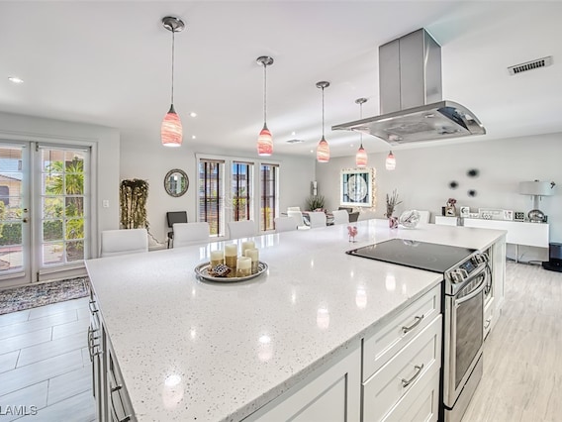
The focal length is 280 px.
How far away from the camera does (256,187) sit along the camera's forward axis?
767 cm

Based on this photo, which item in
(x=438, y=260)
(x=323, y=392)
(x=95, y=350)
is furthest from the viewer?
(x=438, y=260)

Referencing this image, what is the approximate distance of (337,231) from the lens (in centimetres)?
310

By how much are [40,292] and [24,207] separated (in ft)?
4.23

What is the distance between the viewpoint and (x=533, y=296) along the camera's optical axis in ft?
11.9

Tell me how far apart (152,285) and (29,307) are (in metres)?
3.15

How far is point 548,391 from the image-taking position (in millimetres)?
1930

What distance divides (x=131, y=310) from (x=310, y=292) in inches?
29.3

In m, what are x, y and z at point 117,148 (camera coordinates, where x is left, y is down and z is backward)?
(2.77, -1.07, -4.71)

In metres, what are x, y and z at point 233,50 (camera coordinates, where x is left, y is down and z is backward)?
(0.38, -1.27, -2.18)

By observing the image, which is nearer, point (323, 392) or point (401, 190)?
point (323, 392)

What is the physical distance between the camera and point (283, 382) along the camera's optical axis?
0.68 meters

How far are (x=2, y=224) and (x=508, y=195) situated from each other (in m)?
8.72

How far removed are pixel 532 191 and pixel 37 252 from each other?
8259 mm

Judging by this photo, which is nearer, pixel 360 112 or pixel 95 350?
pixel 95 350

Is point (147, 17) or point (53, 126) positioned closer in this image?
point (147, 17)

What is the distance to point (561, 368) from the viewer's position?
2.17 meters

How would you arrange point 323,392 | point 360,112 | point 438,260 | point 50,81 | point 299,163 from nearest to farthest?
point 323,392
point 438,260
point 50,81
point 360,112
point 299,163

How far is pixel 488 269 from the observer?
2288 mm

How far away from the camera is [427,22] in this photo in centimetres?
182

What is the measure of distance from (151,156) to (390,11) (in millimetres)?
5524

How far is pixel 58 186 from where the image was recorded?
4358mm

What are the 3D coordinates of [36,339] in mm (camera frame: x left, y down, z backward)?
(2311, 1210, -2633)
